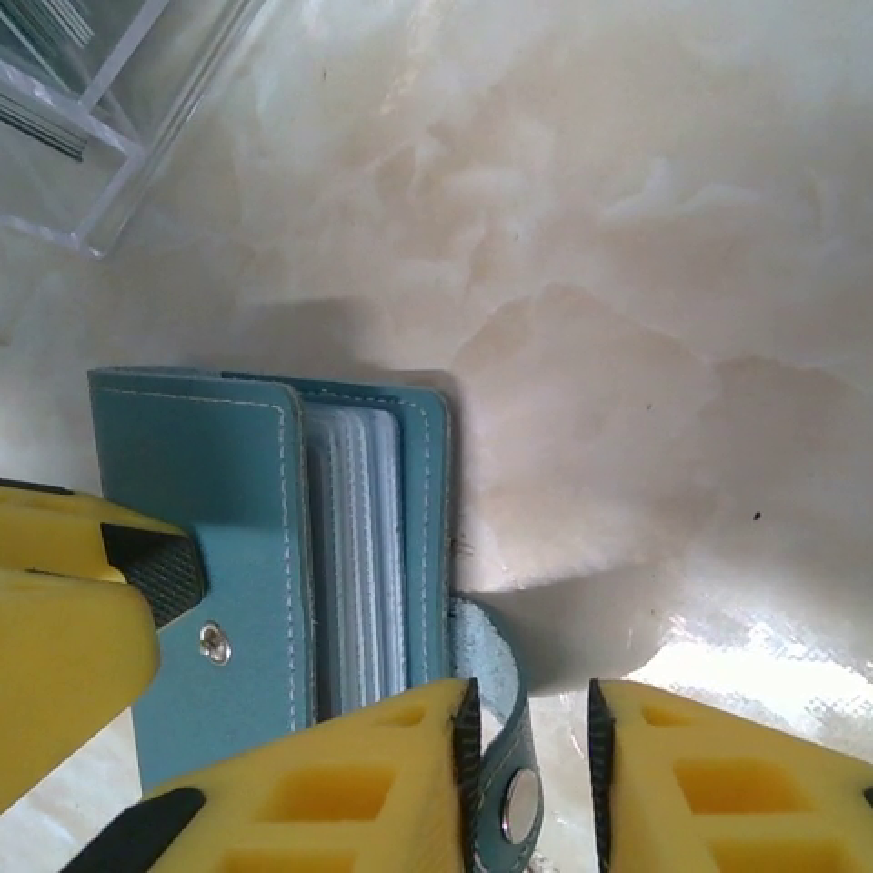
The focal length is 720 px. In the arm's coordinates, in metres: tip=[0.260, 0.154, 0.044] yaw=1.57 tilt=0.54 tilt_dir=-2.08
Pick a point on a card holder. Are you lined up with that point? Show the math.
Card holder: pixel (306, 486)
Going straight down, the gripper lands at: (629, 611)
Gap right in the image ≈ -0.051 m
Gap up in the image ≈ 0.021 m
Image right, in the arm's axes = (cos(yaw), sin(yaw)) = (cos(1.57), sin(1.57)) = (0.001, 1.000)
Image up, in the arm's axes = (-sin(yaw), cos(yaw)) = (-1.000, 0.001)
Move = gap right × image right + gap up × image up = -0.051 × (0.001, 1.000) + 0.021 × (-1.000, 0.001) = (-0.021, -0.051) m
Goal = tip + move = (0.260, 0.154) + (-0.021, -0.051) = (0.239, 0.103) m
Distance to move = √((-0.021)² + (-0.051)²) = 0.055 m
Lined up (within 0.02 m)? 0.055 ≥ 0.02, so no
